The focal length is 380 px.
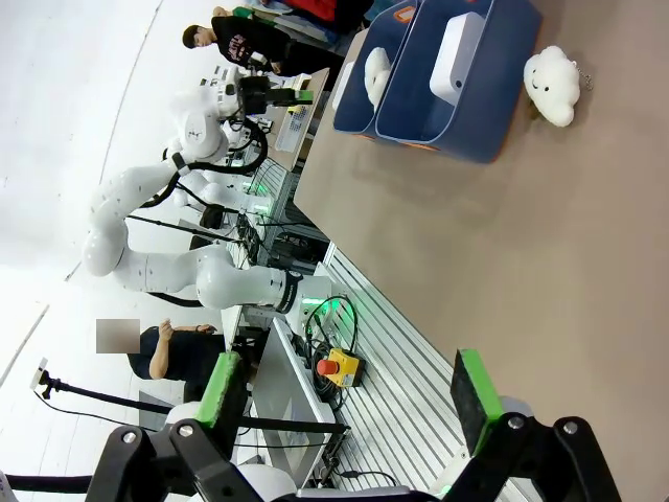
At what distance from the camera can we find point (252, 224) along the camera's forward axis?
228.0cm

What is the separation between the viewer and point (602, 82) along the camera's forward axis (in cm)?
30.6

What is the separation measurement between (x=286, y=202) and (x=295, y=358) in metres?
1.314

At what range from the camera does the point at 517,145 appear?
1.367 ft

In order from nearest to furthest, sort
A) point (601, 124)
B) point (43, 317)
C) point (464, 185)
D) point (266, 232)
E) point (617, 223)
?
point (617, 223), point (601, 124), point (464, 185), point (266, 232), point (43, 317)

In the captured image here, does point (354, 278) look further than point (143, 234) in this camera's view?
No

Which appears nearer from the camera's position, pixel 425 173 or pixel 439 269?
pixel 439 269

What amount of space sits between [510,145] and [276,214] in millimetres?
1771

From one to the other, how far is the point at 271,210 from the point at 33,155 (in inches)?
132.41

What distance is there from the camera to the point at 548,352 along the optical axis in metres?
0.322

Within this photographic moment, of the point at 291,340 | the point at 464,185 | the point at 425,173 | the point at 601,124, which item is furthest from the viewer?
the point at 291,340

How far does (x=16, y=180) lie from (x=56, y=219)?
0.732 metres

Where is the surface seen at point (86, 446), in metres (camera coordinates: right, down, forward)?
(-1.657, 1.251, 1.905)

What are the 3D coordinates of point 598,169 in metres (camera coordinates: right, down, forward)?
(0.264, -0.088, 0.308)

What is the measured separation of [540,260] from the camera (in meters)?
0.358

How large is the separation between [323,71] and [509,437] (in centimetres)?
211.1

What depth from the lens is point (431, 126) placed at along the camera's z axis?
59.0 cm

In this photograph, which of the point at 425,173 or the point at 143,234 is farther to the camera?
the point at 143,234

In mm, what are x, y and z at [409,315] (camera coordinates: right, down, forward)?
(108, 84, 541)

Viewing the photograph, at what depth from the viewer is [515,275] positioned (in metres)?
0.385

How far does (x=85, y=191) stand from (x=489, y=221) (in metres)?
4.405

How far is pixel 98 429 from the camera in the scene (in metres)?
2.091

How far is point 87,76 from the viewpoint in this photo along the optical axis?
10.286 feet
